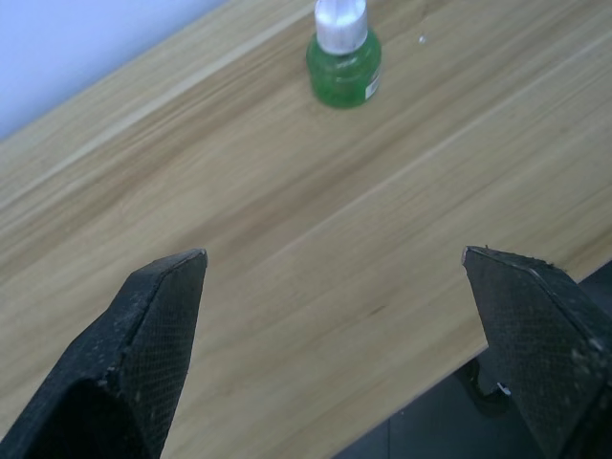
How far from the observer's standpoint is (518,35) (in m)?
0.230

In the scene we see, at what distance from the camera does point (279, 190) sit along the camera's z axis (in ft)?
0.739

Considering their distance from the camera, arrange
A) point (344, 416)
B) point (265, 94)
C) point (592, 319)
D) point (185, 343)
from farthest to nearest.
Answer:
point (265, 94), point (344, 416), point (185, 343), point (592, 319)

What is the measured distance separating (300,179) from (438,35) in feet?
0.428

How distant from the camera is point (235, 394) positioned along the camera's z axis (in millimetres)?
204

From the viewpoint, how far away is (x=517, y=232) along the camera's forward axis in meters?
0.201

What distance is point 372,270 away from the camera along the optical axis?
0.685ft

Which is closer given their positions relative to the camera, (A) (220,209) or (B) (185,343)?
(B) (185,343)

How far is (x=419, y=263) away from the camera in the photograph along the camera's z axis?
20.8 cm

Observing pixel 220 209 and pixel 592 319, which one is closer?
pixel 592 319

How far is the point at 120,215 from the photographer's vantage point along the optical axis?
235 millimetres

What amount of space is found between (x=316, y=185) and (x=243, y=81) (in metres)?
0.091

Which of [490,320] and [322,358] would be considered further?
[322,358]

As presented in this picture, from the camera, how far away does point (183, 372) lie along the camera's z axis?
8.3cm

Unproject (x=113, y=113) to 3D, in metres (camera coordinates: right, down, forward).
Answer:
(-0.134, -0.080, 0.259)

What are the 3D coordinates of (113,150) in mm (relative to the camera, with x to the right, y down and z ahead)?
(-128, -52, 248)

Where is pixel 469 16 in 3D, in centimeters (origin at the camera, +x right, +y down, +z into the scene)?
(10.6, -13.8, 24.2)

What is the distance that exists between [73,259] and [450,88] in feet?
0.833

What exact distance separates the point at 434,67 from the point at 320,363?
0.189 metres

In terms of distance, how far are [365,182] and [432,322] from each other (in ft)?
0.283

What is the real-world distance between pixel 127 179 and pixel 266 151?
9.2cm

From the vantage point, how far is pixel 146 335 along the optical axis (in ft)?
0.211

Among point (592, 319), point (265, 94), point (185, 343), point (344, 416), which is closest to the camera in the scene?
point (592, 319)
